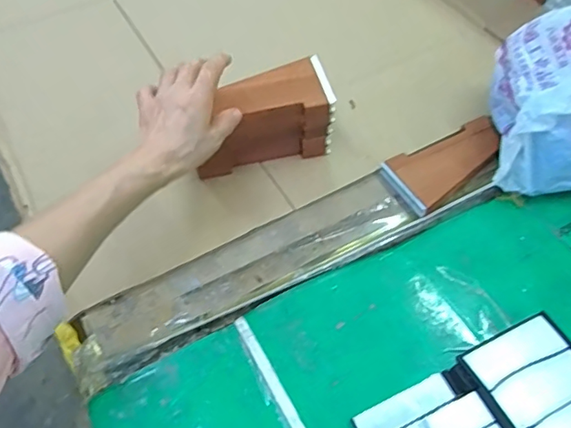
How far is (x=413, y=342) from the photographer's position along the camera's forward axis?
0.464 m

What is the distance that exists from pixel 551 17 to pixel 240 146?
1.124 feet

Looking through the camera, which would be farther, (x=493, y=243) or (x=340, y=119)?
(x=340, y=119)

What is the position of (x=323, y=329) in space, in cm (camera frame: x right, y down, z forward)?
(3.6, 11.0, 47.6)

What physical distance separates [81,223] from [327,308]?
0.780ft

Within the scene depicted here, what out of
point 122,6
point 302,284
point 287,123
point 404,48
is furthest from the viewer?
point 122,6

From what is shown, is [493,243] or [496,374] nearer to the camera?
[496,374]

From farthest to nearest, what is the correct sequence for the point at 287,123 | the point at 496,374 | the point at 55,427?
the point at 55,427, the point at 287,123, the point at 496,374

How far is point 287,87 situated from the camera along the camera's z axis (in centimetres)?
56.6

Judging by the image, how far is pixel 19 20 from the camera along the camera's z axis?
787 mm

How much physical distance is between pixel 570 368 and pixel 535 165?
20.9 cm

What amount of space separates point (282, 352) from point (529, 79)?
371 mm

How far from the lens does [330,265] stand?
520mm

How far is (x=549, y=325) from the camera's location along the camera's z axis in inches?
17.77

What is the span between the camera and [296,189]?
0.577m

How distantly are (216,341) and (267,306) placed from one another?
0.194 ft

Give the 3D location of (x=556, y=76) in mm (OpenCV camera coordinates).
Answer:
(272, -136, 524)

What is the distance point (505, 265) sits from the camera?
513 millimetres

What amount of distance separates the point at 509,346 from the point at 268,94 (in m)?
0.347

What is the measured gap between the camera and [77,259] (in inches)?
14.89

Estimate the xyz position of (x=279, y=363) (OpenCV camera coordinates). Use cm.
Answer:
(-0.6, 13.7, 45.6)

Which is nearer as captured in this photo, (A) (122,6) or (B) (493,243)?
(B) (493,243)

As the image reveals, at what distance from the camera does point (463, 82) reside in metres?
0.672
